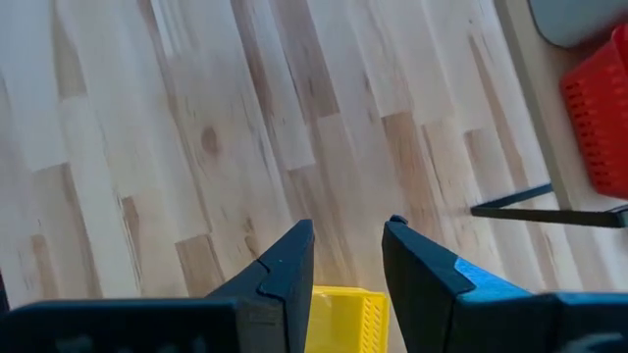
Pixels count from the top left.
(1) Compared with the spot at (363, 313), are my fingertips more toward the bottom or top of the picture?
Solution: top
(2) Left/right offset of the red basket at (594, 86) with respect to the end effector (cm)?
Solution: right: 16.6 cm
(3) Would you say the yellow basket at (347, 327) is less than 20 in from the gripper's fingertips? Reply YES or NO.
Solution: YES
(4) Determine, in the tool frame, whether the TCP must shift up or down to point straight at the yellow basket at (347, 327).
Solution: down
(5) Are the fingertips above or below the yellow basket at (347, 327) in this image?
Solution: above
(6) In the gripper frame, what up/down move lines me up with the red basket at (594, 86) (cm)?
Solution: up: 3.9 cm
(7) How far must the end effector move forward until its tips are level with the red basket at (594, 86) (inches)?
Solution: 4.5 in
